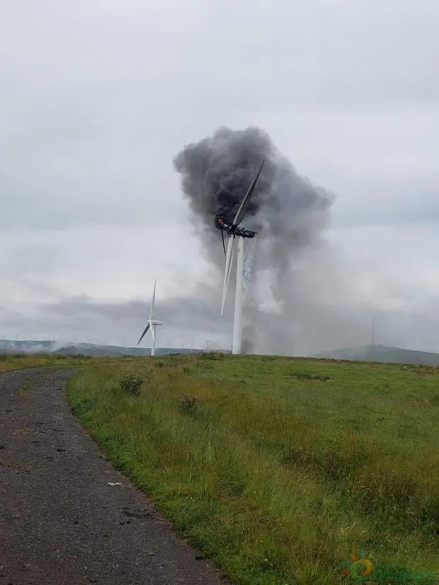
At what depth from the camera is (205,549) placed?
26.1 feet

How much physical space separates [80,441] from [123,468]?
320cm

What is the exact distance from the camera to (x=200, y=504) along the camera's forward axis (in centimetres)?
962

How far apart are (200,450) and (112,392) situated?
10809 millimetres

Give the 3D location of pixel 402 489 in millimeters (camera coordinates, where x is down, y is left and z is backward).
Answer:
(5129, -4752, -13023)

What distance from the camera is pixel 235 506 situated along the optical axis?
32.4 feet

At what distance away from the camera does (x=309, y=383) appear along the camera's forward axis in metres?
42.1

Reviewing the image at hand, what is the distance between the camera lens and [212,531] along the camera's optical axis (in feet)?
27.9

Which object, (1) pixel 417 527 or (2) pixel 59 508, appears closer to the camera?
(2) pixel 59 508

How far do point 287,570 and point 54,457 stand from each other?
303 inches

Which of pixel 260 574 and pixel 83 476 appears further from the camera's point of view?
pixel 83 476

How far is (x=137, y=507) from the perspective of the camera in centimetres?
967

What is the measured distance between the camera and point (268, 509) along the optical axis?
9727 millimetres

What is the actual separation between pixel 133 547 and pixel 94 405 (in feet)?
41.9

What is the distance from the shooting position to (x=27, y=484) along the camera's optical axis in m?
10.6

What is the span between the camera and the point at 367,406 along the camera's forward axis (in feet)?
95.2

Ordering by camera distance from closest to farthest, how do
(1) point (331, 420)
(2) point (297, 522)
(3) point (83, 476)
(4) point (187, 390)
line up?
(2) point (297, 522), (3) point (83, 476), (1) point (331, 420), (4) point (187, 390)

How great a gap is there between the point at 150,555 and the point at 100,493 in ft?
10.1

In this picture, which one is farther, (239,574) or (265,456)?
(265,456)

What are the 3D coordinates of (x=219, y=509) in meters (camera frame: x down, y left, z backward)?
(4.13, -0.01, -9.53)

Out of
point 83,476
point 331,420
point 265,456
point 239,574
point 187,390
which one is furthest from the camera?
point 187,390

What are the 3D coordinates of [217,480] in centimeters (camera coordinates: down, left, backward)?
(419, 4, -1116)

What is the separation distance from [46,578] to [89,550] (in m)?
1.03
